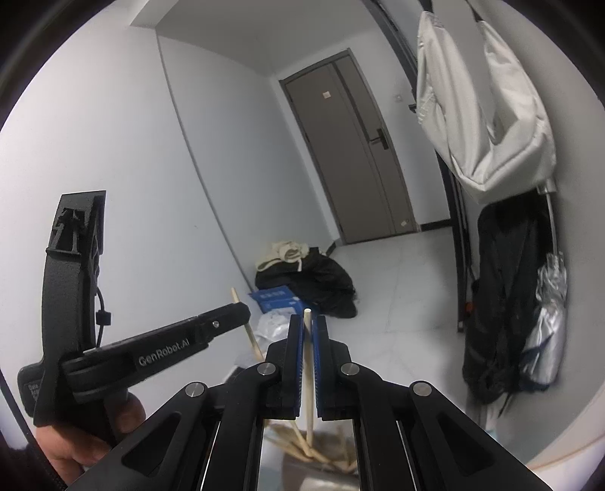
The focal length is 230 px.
Question: Which object lies further away from the lens, the spot at x=506, y=236 or the spot at x=247, y=202? Reply in plain English.
Answer: For the spot at x=506, y=236 versus the spot at x=247, y=202, the deeper object is the spot at x=247, y=202.

Question: Which of the spot at x=430, y=101 or the spot at x=312, y=213 is the shorter distance from the camera? Reply in plain English.
Answer: Between the spot at x=430, y=101 and the spot at x=312, y=213, the one that comes first in depth is the spot at x=430, y=101.

Question: Depth-wise, the spot at x=221, y=169 or the spot at x=359, y=199: which comes first? Reply in plain English.
Answer: Comparing how far the spot at x=221, y=169 and the spot at x=359, y=199 are from the camera, the nearer is the spot at x=221, y=169.

Question: Please determine how far apart the spot at x=315, y=104 and the spot at x=506, y=236 are. No need to be exact. Reply in plain English.
Answer: In the real scene, the spot at x=315, y=104 and the spot at x=506, y=236 are separated by 2.4 metres, point to point.

Question: I want to know how far the spot at x=315, y=104 is from the camera. No need to be exact. Reply in plain English.
Answer: Looking through the camera, the spot at x=315, y=104 is about 2.0 metres away.

Question: Measure how far the spot at x=359, y=199 and the spot at x=430, y=101 are from each other. No need to be exact. Reply in plain English.
Answer: The spot at x=359, y=199 and the spot at x=430, y=101 sit about 2.2 metres from each other.

